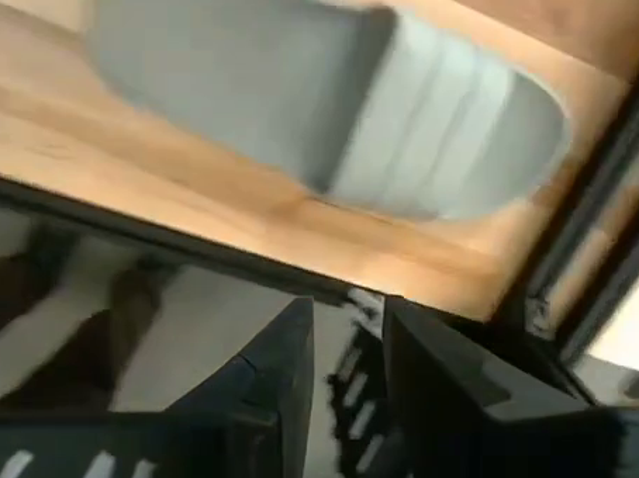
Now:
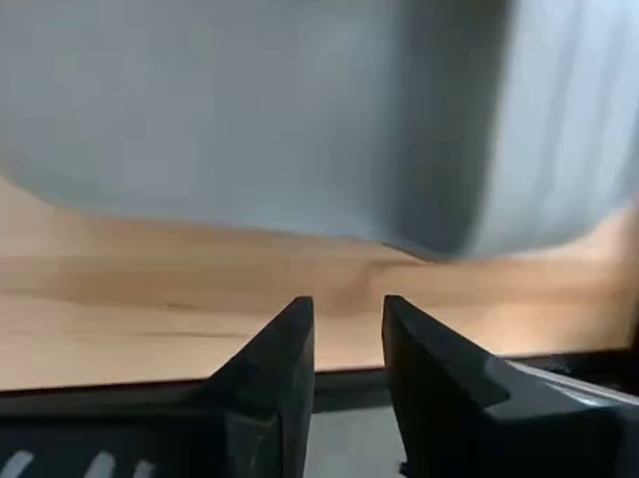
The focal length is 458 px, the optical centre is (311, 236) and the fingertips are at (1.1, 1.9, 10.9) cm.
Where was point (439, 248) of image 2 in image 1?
[322, 190]
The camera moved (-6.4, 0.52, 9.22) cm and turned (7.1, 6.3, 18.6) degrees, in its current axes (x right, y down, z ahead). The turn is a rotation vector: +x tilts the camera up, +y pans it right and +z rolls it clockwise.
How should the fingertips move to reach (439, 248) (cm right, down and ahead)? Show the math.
Match in image 1: (322, 190)
Lens distortion: small
Corrected for the turn = (322, 190) rotated by (-7.1, -6.3, -18.6) degrees = (266, 253)
Shift in x = 266 - 439 = -173 px
Pixels from centre = 266 - 311 = -45 px
Depth = (focal length × move right - pixels from centre × move ahead) / shift = (458 × (-6.4) - (-45) × 9.22) / (-173) = (-2931.2 - (-414.9)) / (-173) = -2516.3 / (-173) = 14.5 cm
Right of the camera = (x - centre x) × depth / focal length = (439 - 311) × 14.5 / 458 = 4.1 cm
Down from the camera = (y - centre y) × depth / focal length = (248 - 236) × 14.5 / 458 = 0.4 cm
Offset = (right, down, depth) - fingertips = (4.1, 0.4, 14.5) - (1.1, 1.9, 10.9) = (3.0, -1.5, 3.6) cm
Between the fingers? no
